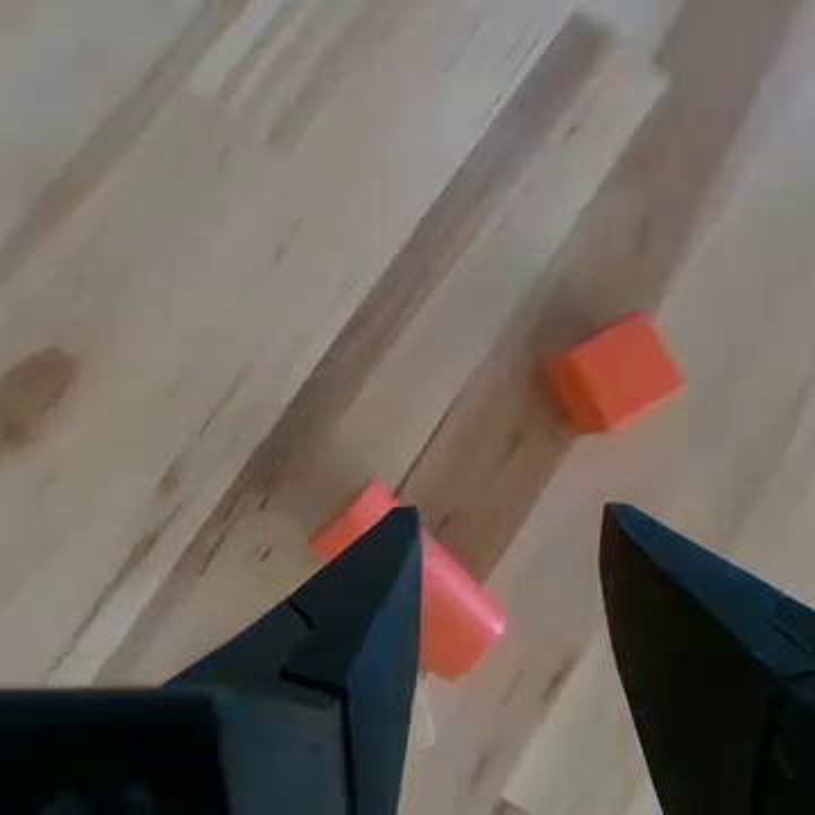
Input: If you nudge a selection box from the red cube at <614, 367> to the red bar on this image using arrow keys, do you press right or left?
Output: Left
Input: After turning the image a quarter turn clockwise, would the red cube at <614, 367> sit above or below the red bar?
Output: Below
